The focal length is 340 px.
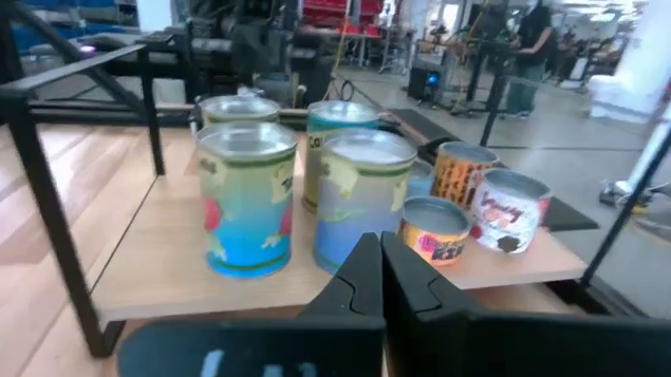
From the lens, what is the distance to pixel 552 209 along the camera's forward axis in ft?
7.968

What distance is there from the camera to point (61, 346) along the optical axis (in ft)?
0.799

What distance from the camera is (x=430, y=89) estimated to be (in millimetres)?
4382

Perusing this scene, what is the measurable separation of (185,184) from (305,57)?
0.273 metres

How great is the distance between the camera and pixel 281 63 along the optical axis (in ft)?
1.609

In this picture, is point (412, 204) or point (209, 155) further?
point (412, 204)

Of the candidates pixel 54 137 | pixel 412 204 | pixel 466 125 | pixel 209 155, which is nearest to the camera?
pixel 209 155

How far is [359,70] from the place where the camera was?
4727 millimetres

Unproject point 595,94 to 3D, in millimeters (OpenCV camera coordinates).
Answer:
(3075, -1113, 3968)

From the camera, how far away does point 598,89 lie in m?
3.936

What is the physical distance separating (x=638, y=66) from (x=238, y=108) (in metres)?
4.905

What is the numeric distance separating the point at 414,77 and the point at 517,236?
4472mm

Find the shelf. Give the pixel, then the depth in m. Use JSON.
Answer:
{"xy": [302, 289], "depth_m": 0.252}

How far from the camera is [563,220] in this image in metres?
2.300

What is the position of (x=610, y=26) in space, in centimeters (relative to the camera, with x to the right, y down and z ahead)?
(312.1, -183.8, 381.5)

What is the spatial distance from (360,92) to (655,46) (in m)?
3.165

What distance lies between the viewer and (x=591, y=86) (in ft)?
13.071

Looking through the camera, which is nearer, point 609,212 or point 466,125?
point 609,212
